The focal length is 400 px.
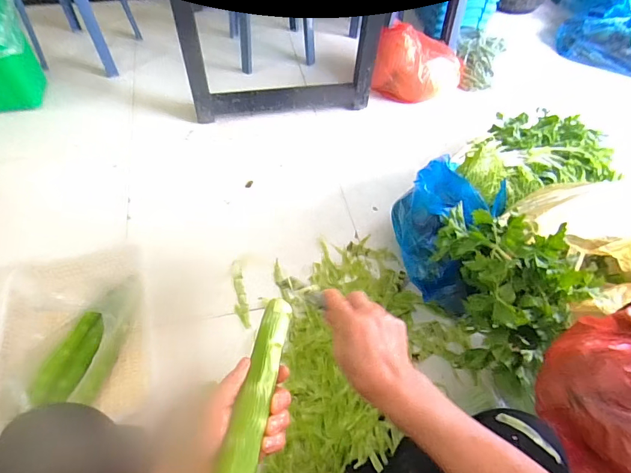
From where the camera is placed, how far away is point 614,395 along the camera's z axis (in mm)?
494

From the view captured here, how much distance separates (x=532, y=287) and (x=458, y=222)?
173 mm

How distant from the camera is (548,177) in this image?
108.4 centimetres

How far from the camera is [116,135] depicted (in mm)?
1231

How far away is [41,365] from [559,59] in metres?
2.076

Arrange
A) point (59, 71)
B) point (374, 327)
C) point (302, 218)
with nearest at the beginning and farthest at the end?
point (374, 327)
point (302, 218)
point (59, 71)

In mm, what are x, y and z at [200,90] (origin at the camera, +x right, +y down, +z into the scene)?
(-341, -432, 1198)

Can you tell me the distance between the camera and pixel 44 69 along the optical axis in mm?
1344

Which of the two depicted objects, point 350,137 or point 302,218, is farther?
point 350,137

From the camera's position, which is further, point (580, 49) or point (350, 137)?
point (580, 49)

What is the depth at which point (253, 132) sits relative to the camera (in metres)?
1.266

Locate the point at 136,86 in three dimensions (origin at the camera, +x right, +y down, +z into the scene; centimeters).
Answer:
(-60.2, -50.5, 135.5)

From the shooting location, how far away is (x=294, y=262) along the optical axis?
1013 mm

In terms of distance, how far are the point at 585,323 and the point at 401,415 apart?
0.428 m

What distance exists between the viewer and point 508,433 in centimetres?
40.7

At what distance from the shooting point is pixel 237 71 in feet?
4.648

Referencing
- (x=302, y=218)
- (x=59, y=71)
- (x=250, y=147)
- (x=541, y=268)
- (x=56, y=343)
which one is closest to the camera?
(x=541, y=268)

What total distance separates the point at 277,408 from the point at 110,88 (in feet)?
4.604

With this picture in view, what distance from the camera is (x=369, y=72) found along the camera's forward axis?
1.273 meters

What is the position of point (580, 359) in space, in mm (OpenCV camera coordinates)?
(360, 167, 548)

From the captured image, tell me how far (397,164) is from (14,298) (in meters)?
0.997

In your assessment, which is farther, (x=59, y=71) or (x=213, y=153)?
(x=59, y=71)

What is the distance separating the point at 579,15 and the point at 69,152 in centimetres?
191.5
